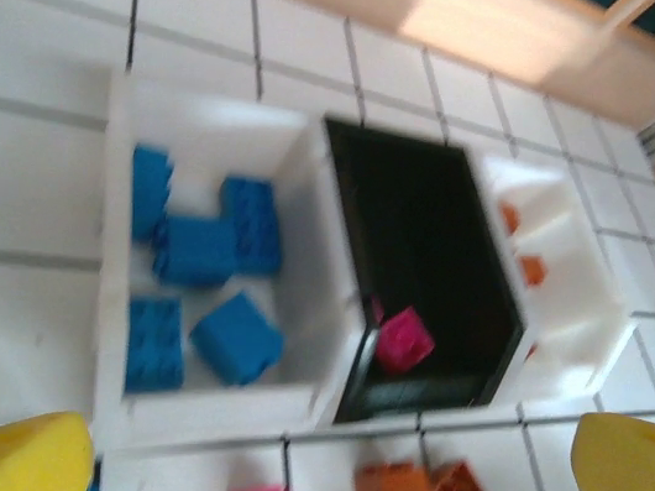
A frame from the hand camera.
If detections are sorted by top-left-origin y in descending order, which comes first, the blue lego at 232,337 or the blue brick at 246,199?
the blue lego
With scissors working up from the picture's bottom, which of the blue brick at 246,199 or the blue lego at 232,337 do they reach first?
the blue lego
